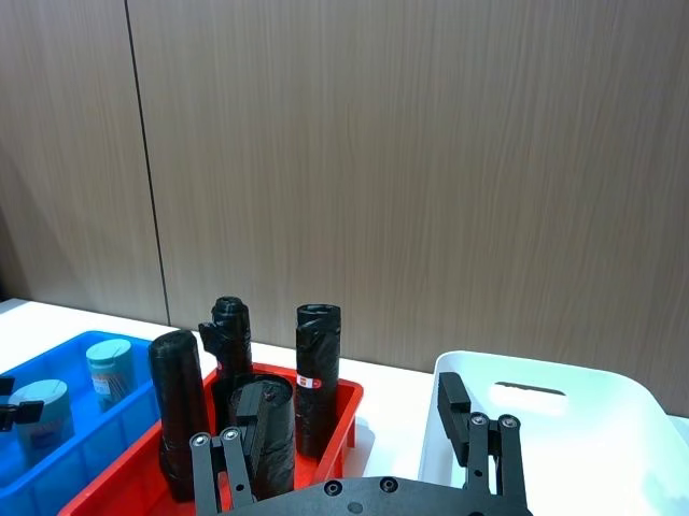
[request] Please tell me the depth of the white box at column 538, row 371 as seen from the camera. Answer in centimetres.
[reply] I'd estimate 42.9 centimeters.
[request] I want to know how far the surface at column 605, row 59 is from the camera. Answer in centimetres.
[reply] 44.1 centimeters from the camera.
[request] Tell me how far into the scene the surface at column 309, row 122 sits, measured from the camera. Answer in centimetres.
[reply] Its depth is about 56.4 centimeters.
[request] Work out how far the surface at column 239, row 48 is from the camera's viewpoint. Answer in centimetres.
[reply] 56.5 centimeters, roughly.
[request] In terms of depth, which comes first from the camera: the surface at column 157, row 463 or the surface at column 589, row 260?
[reply] The surface at column 157, row 463.
[request] In terms of distance to the camera, which is greater: the surface at column 649, row 256 or the surface at column 367, row 484?
[reply] I'd go with the surface at column 649, row 256.
